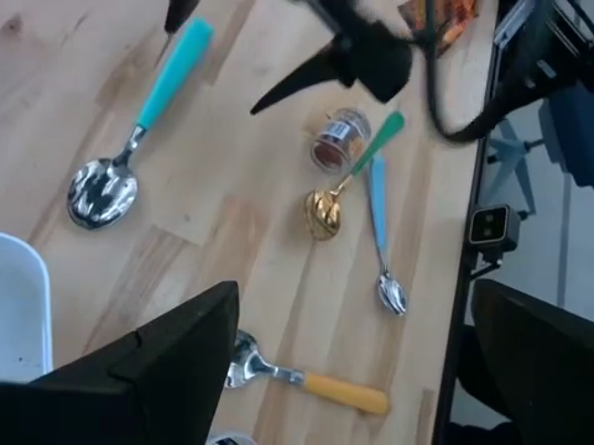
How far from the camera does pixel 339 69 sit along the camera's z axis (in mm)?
242

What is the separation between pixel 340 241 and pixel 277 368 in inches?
4.95

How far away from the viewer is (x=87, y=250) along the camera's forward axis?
269mm

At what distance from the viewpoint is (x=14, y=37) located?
274 millimetres

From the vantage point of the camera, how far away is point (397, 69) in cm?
23.3

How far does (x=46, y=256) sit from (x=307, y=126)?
23.3 centimetres

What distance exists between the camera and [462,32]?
0.535 metres

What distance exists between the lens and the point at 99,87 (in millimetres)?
294

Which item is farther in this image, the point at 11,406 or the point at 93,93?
the point at 93,93

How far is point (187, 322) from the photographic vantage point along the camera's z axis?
0.265ft

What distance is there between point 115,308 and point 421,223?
30.3cm

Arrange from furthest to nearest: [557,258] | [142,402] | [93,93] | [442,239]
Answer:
[557,258], [442,239], [93,93], [142,402]

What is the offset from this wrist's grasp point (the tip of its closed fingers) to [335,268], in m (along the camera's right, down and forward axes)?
(0.019, 0.022, 0.252)

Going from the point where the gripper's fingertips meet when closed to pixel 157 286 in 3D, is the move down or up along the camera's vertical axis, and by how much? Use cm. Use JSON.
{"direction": "down", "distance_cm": 2.5}

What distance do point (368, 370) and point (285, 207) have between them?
164mm

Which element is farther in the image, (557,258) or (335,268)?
(557,258)

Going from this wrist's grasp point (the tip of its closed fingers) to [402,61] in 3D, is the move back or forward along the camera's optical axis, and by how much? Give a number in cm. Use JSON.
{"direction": "forward", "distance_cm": 12.3}

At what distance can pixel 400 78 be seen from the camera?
0.770 ft

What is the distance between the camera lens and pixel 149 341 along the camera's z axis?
7.2 cm

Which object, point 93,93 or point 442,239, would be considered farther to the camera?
point 442,239

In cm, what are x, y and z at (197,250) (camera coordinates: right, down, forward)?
(-7.4, 2.1, 30.4)

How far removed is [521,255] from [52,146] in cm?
203.6

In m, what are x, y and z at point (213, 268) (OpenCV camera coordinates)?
(-0.063, 0.035, 0.307)

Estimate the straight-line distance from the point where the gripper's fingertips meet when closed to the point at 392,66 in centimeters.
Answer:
17.2

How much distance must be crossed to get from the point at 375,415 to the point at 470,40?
1.635 ft

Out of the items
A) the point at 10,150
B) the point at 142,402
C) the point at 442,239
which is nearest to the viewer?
the point at 142,402

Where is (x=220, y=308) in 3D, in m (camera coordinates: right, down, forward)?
(-0.017, 0.019, 0.092)
